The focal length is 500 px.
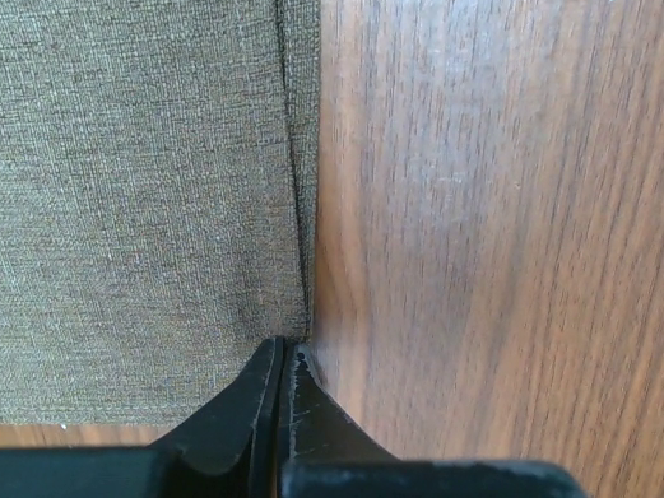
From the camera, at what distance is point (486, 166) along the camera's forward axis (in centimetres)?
13.5

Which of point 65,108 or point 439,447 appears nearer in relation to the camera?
point 65,108

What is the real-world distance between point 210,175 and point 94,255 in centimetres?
4.4

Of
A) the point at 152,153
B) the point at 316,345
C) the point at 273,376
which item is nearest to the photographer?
the point at 273,376

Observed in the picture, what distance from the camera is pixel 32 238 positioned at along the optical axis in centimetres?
14.1

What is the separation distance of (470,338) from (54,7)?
0.474 ft

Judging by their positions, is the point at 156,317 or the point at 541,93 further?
the point at 156,317

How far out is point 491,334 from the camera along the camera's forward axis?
0.154 meters

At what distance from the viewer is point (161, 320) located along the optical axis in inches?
5.95

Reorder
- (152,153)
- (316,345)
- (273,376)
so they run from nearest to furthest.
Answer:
(273,376) → (152,153) → (316,345)

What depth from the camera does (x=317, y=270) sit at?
14.6 centimetres

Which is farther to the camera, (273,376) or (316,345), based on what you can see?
(316,345)

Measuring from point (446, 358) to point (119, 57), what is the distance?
0.126 metres

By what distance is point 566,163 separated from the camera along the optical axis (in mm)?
135

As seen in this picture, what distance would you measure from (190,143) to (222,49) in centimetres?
2.5

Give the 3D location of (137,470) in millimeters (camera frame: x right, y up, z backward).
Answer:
(-13, -15, -32)

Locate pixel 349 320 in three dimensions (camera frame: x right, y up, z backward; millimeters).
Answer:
(5, -22, -152)

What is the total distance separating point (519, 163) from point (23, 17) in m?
0.130

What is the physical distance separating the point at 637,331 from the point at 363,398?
87 millimetres

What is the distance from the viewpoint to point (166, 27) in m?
0.121

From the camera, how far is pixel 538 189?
0.137m

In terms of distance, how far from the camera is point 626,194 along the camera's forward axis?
13.8cm

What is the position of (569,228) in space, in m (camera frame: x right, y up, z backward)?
(0.066, 0.006, -0.141)
